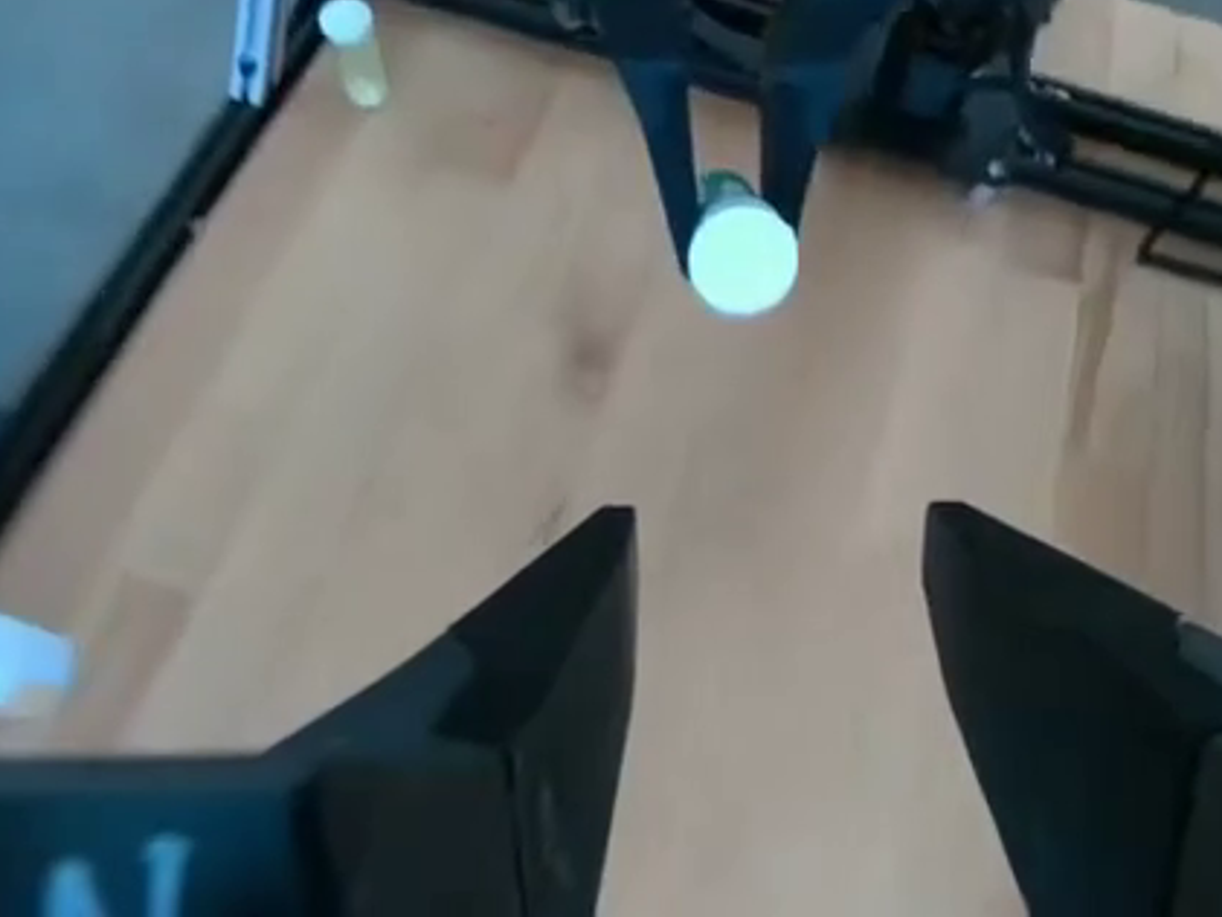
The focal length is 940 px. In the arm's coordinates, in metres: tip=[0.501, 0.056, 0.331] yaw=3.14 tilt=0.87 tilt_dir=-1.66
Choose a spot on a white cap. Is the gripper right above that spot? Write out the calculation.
White cap: at (741, 253)
Spot straight below the gripper: (647, 800)
Gap right in the picture: about 0.008 m
Gap up in the picture: about 0.104 m
Picture right, in the arm's axes = (cos(yaw), sin(yaw)) = (cos(3.14), sin(3.14)) = (-1.000, 0.002)
Picture up, in the arm's axes = (-sin(yaw), cos(yaw)) = (-0.002, -1.000)
Move = gap right * picture right + gap up * picture up = 0.008 * (-1.000, 0.002) + 0.104 * (-0.002, -1.000) = (-0.008, -0.104) m
Target = tip + move = (0.501, 0.056) + (-0.008, -0.104) = (0.493, -0.048) m
Distance to move = sqrt((-0.008)^2 + (-0.104)^2) = 0.104 m
Lined up (within 0.02 m)? 0.104 >= 0.02, so no
